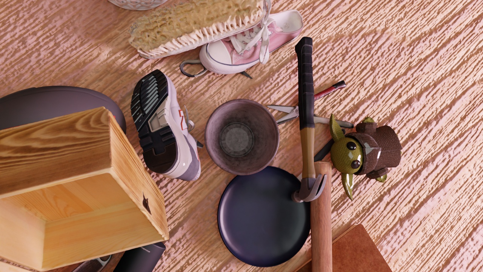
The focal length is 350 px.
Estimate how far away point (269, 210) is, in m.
0.708
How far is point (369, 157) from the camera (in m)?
0.683
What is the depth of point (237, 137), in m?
0.651
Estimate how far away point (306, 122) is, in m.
0.674
